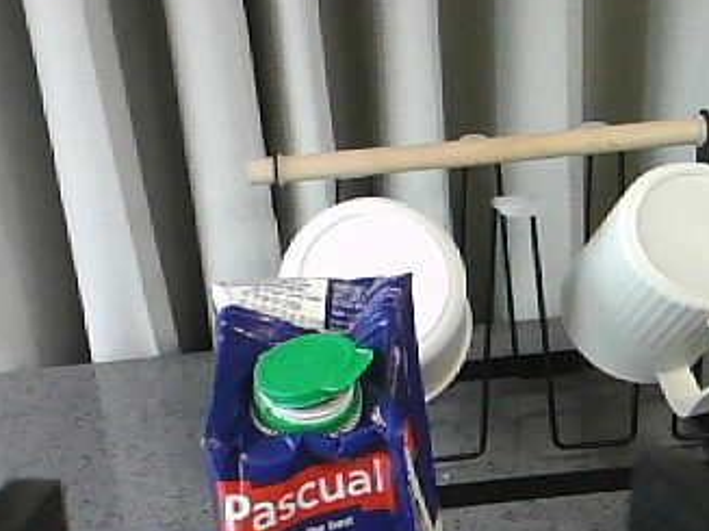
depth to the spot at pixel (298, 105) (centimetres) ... 62
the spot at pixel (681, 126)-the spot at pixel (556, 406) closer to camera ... spot at pixel (681, 126)
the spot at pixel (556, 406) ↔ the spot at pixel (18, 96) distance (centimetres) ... 39
